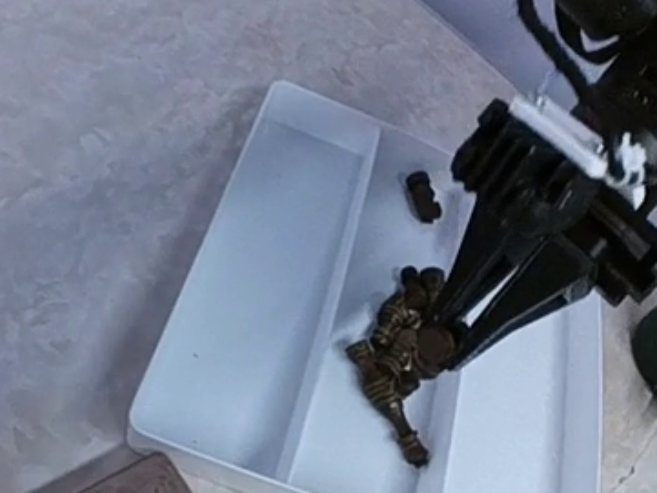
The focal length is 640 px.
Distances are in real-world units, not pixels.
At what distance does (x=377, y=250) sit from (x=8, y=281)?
0.231 metres

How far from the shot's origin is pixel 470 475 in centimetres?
35.1

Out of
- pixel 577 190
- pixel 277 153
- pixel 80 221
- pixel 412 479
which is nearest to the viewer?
pixel 577 190

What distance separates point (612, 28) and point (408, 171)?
0.756 feet

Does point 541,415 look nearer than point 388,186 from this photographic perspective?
Yes

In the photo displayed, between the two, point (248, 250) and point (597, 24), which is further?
point (248, 250)

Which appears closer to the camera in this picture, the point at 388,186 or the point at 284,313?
the point at 284,313

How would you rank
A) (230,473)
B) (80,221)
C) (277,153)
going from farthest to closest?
(277,153) → (80,221) → (230,473)

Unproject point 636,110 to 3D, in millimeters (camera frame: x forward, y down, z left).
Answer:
(250, -59, -131)

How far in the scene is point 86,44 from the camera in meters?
0.448

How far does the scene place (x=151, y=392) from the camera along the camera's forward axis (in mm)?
317

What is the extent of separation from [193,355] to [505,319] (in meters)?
0.168

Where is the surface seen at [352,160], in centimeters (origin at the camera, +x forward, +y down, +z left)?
(46.4, -6.2, -1.7)

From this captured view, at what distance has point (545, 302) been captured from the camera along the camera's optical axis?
246 millimetres

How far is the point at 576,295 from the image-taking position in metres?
0.251

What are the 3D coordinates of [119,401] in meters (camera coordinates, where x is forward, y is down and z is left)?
(0.310, 0.079, 0.106)

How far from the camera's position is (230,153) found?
0.431m

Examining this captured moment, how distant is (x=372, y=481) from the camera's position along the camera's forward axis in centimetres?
33.1

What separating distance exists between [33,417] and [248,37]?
352 millimetres

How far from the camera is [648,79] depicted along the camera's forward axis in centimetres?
25.0

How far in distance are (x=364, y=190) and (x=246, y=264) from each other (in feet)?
0.356

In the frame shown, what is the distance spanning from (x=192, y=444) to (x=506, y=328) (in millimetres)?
165

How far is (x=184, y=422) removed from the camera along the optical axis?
314mm
